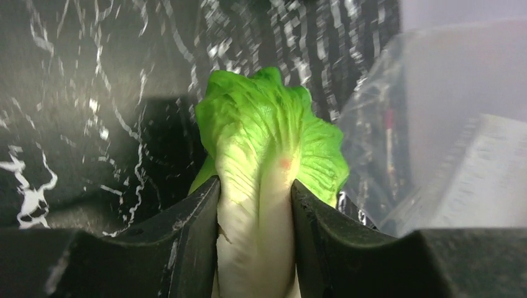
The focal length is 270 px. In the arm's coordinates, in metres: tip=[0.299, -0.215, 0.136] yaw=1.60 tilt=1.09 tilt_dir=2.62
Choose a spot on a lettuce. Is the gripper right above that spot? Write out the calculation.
Lettuce: pixel (271, 146)
Going straight down, the gripper lands at: (255, 185)
Gap right in the image ≈ 0.007 m
Gap up in the image ≈ 0.022 m
Image right, in the arm's axes = (cos(yaw), sin(yaw)) = (cos(1.60), sin(1.60)) = (-0.029, 1.000)
Image up, in the arm's axes = (-sin(yaw), cos(yaw)) = (-1.000, -0.029)
Move = gap right * image right + gap up * image up = 0.007 * (-0.029, 1.000) + 0.022 * (-1.000, -0.029) = (-0.022, 0.006) m
Goal = tip + move = (0.299, -0.215) + (-0.022, 0.006) = (0.277, -0.209) m
Length of the move = sqrt((-0.022)^2 + 0.006^2) = 0.023 m
Lined up (within 0.02 m)? 0.023 >= 0.02, so no
